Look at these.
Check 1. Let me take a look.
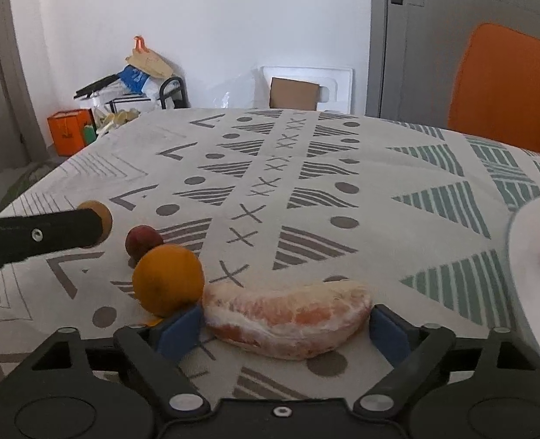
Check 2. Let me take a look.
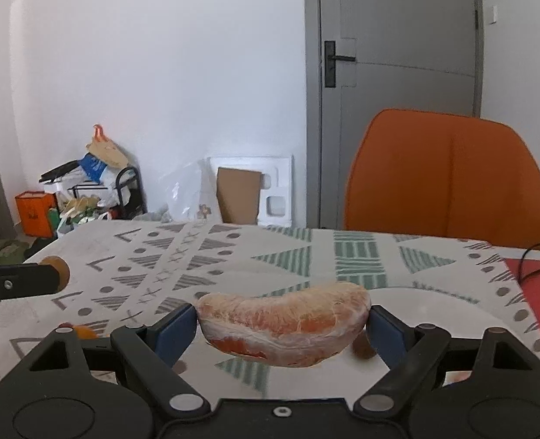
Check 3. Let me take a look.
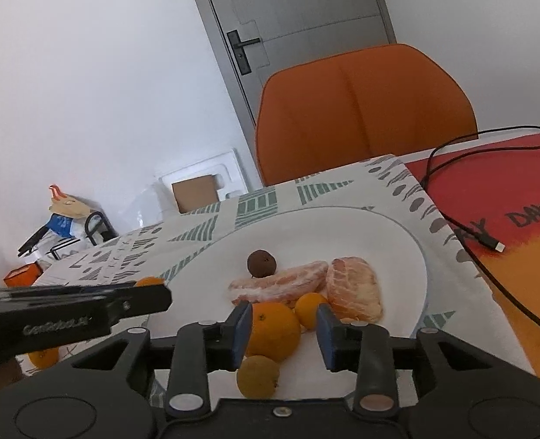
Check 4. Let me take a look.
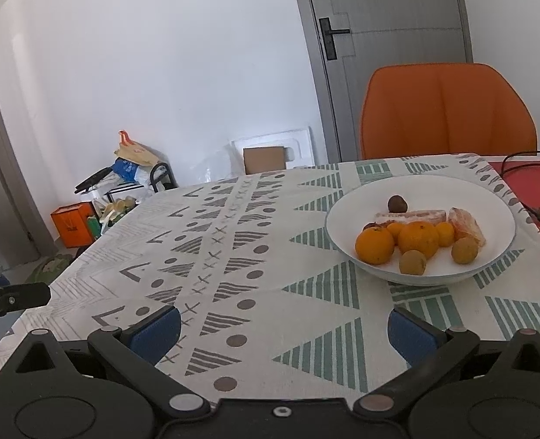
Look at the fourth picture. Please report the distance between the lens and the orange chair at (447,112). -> 71.9 centimetres.
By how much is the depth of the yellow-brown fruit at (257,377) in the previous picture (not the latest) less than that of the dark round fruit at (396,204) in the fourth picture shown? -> 21.8 centimetres.
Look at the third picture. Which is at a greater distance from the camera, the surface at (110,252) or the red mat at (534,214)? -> The surface at (110,252).
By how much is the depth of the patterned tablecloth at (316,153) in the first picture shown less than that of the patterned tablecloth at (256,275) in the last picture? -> 5.5 centimetres.
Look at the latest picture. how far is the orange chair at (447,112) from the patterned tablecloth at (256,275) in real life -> 68.9 centimetres.
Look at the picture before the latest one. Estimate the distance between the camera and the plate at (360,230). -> 25.8 centimetres.
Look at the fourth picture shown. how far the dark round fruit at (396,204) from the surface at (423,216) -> 4.8 centimetres.
